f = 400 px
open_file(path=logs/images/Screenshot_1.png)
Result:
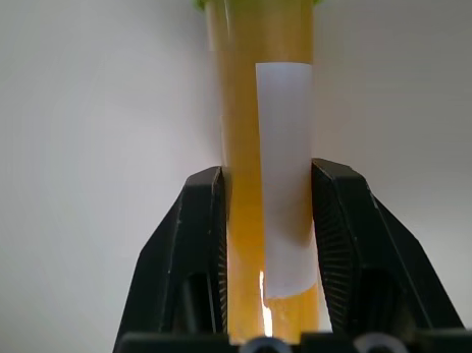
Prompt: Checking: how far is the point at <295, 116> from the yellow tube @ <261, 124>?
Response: From the point at <295, 116> to the yellow tube @ <261, 124> it is 0.3 inches.

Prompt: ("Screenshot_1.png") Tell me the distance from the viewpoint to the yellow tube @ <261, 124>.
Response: The distance from the camera to the yellow tube @ <261, 124> comes out to 3.5 inches.

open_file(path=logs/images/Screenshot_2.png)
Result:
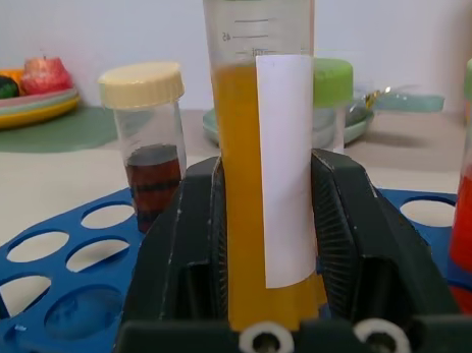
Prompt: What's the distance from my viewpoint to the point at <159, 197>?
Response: Measured from the camera, the point at <159, 197> is 7.3 inches away.

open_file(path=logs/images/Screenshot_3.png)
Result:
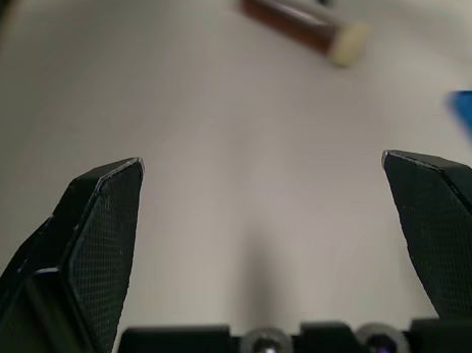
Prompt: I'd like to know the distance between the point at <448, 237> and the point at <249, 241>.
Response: The point at <448, 237> and the point at <249, 241> are 4.8 inches apart.

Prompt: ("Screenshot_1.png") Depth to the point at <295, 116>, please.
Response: The distance between the lens and the point at <295, 116> is 3.6 inches.

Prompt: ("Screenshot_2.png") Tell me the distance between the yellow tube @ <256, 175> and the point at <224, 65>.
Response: distance from the yellow tube @ <256, 175> to the point at <224, 65> is roughly 1.0 inches

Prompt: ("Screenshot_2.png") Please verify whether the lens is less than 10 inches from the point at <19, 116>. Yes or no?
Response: No.

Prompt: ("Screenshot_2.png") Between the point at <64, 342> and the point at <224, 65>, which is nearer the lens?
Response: Of the two, the point at <224, 65> and the point at <64, 342>, the one nearest the camera is the point at <224, 65>.

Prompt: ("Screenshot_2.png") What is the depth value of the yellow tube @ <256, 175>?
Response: The range from the camera to the yellow tube @ <256, 175> is 3.7 inches.

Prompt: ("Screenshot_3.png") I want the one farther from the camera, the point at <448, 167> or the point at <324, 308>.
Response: Measured from the camera, the farther of the point at <448, 167> and the point at <324, 308> is the point at <324, 308>.

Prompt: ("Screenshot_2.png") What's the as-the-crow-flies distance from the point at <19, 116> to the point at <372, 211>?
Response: The actual distance between the point at <19, 116> and the point at <372, 211> is close to 22.9 inches.

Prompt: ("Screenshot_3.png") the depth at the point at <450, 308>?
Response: The z-distance from the camera to the point at <450, 308> is 3.0 inches.

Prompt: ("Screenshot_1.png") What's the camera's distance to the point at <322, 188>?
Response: The depth of the point at <322, 188> is 3.5 inches.

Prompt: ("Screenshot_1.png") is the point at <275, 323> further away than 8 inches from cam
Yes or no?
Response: No.

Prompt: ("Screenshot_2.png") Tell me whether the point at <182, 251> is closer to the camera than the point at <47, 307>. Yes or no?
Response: Yes.

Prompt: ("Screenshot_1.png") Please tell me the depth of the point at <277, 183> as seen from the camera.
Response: The point at <277, 183> has a depth from the camera of 3.7 inches.

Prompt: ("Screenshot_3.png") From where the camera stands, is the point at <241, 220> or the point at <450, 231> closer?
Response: Of the point at <241, 220> and the point at <450, 231>, the lower depth value goes to the point at <450, 231>.

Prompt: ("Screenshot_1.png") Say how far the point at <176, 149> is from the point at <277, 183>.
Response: Measured point to point, the point at <176, 149> and the point at <277, 183> are 1.5 inches apart.

